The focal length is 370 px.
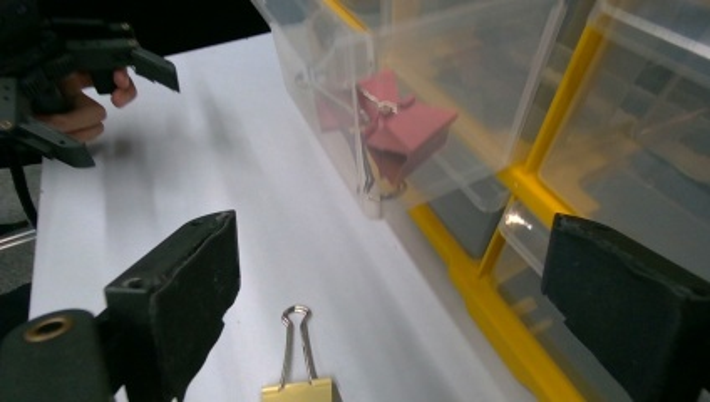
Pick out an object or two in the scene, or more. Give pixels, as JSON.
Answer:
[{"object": "pulled-out drawer", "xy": [335, 101]}]

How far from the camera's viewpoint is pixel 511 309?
0.22 metres

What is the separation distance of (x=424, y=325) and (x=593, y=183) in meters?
0.15

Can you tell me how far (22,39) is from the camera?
25.9cm

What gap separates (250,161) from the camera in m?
0.36

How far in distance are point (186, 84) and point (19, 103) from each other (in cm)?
22.7

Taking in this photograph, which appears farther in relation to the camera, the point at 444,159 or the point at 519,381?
the point at 519,381

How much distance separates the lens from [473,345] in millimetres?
232

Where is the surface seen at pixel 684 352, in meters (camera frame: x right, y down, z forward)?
(0.053, 0.025, 0.059)

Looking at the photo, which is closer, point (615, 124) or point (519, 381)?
point (615, 124)

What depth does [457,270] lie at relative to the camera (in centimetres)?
24.2

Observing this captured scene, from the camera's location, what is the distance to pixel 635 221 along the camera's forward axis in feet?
0.42

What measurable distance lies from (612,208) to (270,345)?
20.5 centimetres

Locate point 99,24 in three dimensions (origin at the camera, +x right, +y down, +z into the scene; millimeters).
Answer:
(-205, -143, 291)

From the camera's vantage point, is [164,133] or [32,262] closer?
[164,133]

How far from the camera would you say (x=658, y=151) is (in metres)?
0.11

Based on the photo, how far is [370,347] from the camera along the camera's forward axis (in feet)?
0.77
